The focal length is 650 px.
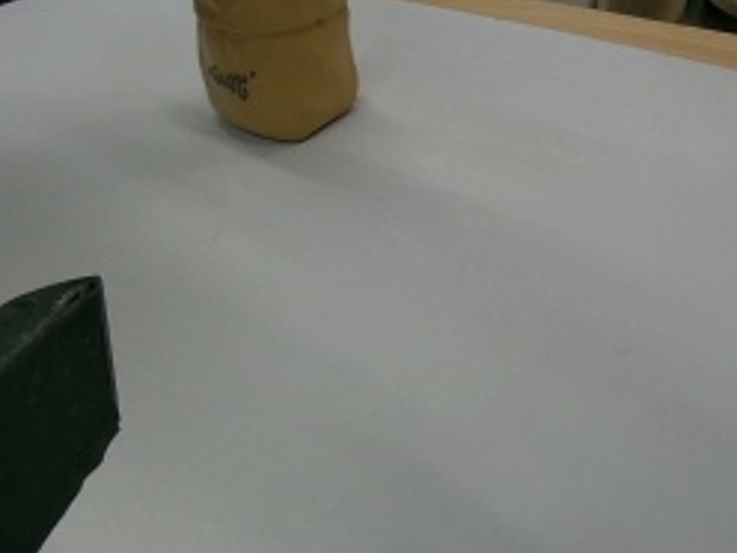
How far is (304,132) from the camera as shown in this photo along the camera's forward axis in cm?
32.7

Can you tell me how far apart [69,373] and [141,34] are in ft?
1.504

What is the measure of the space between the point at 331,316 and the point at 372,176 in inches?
3.59

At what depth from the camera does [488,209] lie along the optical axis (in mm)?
275

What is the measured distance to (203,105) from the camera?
37.6 centimetres

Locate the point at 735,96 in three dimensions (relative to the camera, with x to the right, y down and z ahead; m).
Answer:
(0.187, -0.092, 0.325)

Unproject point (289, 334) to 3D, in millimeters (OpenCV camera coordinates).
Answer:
(-28, 21, 232)

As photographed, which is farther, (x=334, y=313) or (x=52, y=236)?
(x=52, y=236)

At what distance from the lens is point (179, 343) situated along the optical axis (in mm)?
234

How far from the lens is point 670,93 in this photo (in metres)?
0.333

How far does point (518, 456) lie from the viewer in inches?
7.37

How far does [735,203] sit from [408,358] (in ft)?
0.506

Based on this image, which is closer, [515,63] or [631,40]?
[515,63]

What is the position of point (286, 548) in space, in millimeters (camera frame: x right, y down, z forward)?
(-22, 72, 174)

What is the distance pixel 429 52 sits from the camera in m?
0.400

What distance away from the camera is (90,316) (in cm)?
8.2

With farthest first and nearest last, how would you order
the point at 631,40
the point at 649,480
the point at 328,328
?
1. the point at 631,40
2. the point at 328,328
3. the point at 649,480

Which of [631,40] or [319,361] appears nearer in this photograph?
[319,361]

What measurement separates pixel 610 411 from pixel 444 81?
0.763ft

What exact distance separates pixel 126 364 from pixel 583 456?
154 mm

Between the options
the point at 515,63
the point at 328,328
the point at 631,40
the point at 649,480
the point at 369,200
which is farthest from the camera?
the point at 631,40

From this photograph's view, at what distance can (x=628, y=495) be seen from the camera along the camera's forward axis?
6.91 inches

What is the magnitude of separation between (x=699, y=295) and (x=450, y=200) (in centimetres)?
10.6
